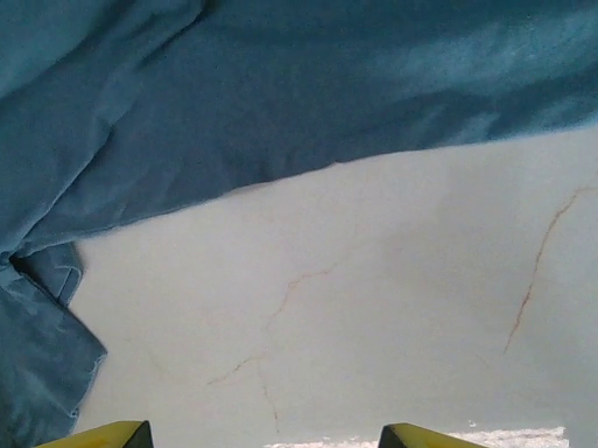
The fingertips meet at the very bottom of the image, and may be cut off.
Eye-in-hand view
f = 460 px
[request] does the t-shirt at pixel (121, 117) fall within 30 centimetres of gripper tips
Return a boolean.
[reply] True
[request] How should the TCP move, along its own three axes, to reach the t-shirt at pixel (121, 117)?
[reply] Left 8.1 centimetres / up 3.8 centimetres / forward 20.4 centimetres
